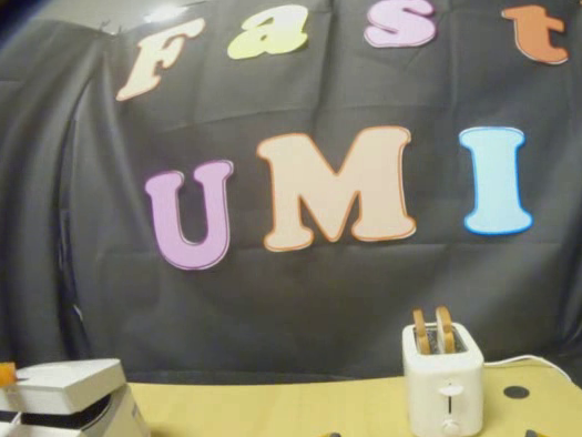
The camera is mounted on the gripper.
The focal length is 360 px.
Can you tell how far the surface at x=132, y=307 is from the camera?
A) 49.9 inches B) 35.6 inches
B

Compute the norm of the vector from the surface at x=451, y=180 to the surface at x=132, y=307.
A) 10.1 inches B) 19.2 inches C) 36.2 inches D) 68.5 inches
C

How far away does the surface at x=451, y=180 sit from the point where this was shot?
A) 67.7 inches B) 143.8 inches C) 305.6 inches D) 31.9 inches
D

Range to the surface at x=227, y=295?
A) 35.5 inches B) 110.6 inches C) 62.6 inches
A

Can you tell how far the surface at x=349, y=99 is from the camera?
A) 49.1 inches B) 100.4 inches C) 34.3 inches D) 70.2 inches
C

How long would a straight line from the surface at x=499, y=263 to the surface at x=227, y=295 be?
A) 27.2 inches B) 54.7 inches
A

